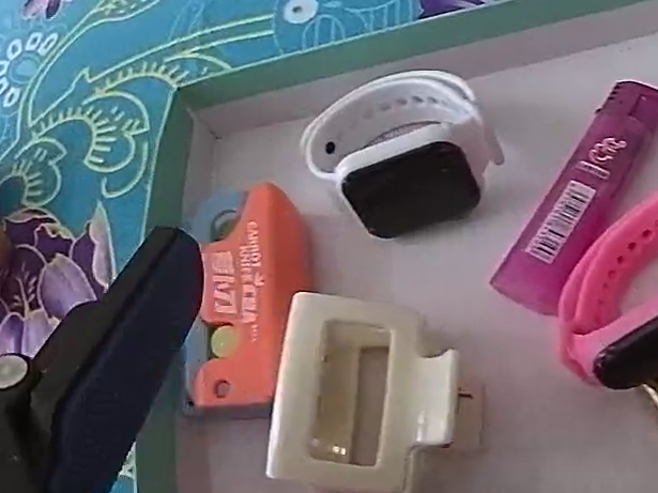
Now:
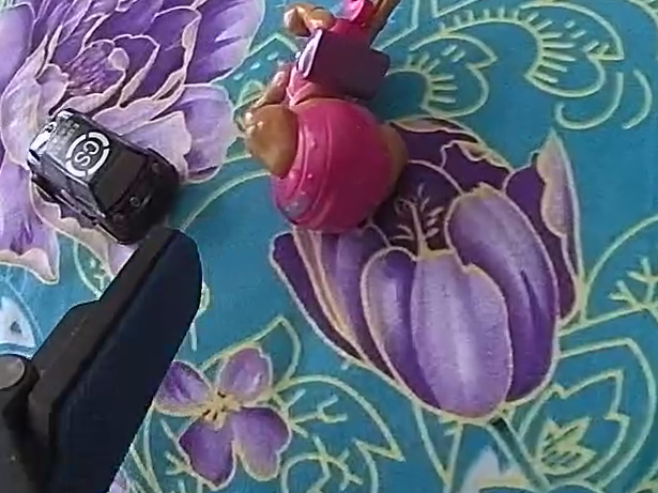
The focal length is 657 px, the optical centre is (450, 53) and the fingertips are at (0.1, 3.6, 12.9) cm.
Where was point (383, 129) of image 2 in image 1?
out of view
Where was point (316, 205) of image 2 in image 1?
out of view
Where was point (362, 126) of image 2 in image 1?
out of view
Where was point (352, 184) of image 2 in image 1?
out of view
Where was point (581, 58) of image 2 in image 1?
[120, 136]
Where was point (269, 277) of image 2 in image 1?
out of view
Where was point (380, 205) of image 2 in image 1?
[1, 284]
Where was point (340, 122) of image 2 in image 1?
out of view
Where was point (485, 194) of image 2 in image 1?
[59, 261]
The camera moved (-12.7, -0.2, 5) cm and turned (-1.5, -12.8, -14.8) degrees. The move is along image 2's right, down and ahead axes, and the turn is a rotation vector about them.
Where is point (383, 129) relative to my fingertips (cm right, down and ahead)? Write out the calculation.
Match in image 1: out of view, so can't triangulate
Depth ≈ 18.6 cm
Right of the camera = (x − centre x) × depth ÷ focal length = (383 − 450) × 18.6 ÷ 657 = -1.9 cm
Down from the camera = (y − centre y) × depth ÷ focal length = (129 − 53) × 18.6 ÷ 657 = 2.2 cm
Offset = (right, down, depth) − fingertips = (-1.9, 2.2, 18.6) − (0.1, 3.6, 12.9) = (-2.0, -1.4, 5.7) cm
Between the fingers? no
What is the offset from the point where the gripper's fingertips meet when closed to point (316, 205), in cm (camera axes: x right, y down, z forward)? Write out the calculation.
Match in image 1: out of view, so can't triangulate
Depth ≈ 17.4 cm
Right of the camera ≈ -3.7 cm
Down from the camera ≈ 4.2 cm
Offset = (right, down, depth) − fingertips = (-3.7, 4.2, 17.4) − (0.1, 3.6, 12.9) = (-3.8, 0.6, 4.5) cm
Between the fingers? no
